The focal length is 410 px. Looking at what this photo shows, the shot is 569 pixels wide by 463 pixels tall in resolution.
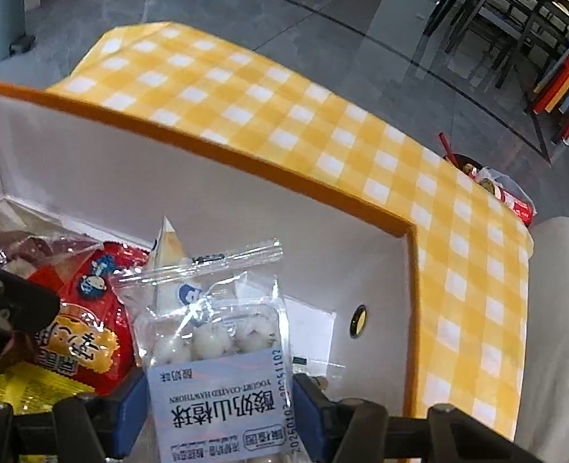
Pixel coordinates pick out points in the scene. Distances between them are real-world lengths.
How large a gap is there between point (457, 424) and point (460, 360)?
0.299 metres

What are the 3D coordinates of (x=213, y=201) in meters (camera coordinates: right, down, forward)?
(-0.044, -0.019, 0.258)

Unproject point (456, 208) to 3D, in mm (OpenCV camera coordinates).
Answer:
(211, -32, 482)

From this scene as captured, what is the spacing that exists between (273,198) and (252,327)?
120 mm

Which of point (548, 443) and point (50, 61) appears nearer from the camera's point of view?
point (548, 443)

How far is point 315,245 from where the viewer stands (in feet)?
0.890

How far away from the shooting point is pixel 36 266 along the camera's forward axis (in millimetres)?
135

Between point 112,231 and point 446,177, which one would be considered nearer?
point 112,231

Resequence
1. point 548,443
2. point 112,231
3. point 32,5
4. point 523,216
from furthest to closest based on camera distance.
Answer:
1. point 32,5
2. point 523,216
3. point 548,443
4. point 112,231

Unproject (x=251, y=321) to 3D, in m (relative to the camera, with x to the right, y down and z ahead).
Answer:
(-0.011, 0.031, 0.143)

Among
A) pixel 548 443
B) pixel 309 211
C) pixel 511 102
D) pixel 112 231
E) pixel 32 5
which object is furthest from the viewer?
pixel 511 102

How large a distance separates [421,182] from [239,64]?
0.271m

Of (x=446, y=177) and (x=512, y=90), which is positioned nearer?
(x=446, y=177)

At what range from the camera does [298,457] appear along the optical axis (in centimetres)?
12.5

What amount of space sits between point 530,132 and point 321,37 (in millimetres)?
1297

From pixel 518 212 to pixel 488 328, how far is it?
52.6 centimetres

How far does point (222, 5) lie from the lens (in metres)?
1.672

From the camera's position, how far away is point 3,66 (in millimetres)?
998

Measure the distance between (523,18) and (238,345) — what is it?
327.1 centimetres

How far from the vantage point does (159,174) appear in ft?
0.816

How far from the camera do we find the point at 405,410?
0.173 m

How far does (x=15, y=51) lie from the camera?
1035mm

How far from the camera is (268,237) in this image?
273 mm
